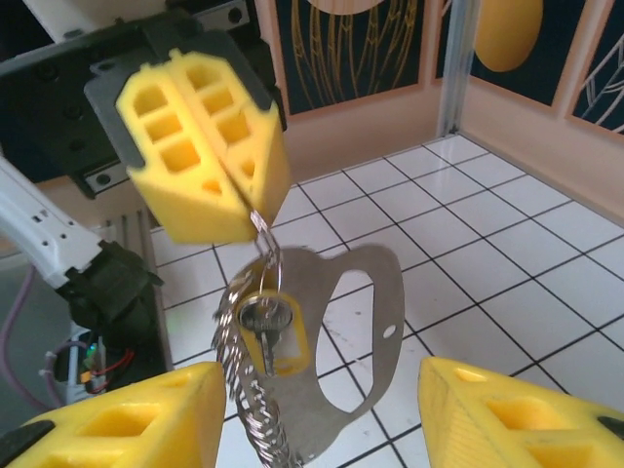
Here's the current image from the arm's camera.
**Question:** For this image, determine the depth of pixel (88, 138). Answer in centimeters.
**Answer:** 15.2 centimeters

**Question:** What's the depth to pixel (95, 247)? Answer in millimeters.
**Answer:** 435 millimeters

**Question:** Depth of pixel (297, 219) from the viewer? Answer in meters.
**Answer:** 0.700 meters

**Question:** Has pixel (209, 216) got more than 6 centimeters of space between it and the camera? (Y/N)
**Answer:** Y

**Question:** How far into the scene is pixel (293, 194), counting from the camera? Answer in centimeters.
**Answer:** 76.1 centimeters

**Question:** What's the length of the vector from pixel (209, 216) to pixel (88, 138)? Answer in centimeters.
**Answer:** 7.5 centimeters

